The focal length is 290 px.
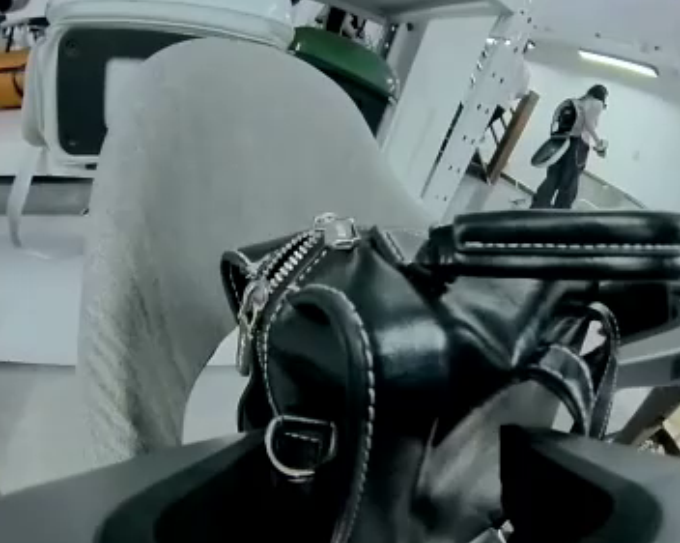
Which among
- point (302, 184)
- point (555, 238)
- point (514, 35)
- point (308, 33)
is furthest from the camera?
point (308, 33)

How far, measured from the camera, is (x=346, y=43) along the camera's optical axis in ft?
1.783

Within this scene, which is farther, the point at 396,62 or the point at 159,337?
the point at 396,62

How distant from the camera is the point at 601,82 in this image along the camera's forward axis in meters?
2.812

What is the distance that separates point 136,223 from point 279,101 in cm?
17.9

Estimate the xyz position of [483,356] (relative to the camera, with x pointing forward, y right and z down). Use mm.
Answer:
(65, 36, 21)

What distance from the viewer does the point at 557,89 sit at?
3.334m

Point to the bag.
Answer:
[396,342]

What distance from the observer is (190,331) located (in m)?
0.222

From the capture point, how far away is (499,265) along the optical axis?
0.068 metres

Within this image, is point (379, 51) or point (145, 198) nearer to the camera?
point (145, 198)

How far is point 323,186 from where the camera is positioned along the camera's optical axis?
1.043ft

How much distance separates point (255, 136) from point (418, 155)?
40.9 cm

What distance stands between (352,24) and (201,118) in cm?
93.0

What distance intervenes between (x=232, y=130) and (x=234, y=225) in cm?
8.1

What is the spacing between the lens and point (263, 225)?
27.7cm

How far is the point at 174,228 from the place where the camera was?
0.655 ft

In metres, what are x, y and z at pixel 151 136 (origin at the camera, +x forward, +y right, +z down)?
(0.170, -0.124, -0.089)
